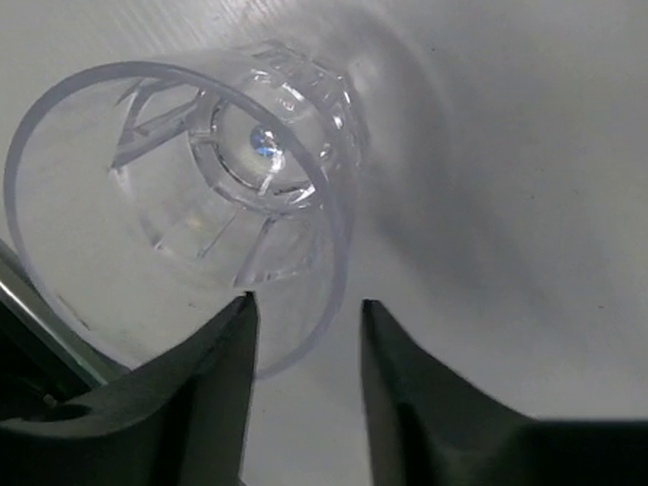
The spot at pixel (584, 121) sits 185 mm from the camera.
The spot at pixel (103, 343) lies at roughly 269 mm from the camera.
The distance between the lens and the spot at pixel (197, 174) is 218 mm.
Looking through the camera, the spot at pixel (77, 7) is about 202 mm away.
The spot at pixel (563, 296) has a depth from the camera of 216 mm.
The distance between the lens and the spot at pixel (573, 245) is 206 mm.
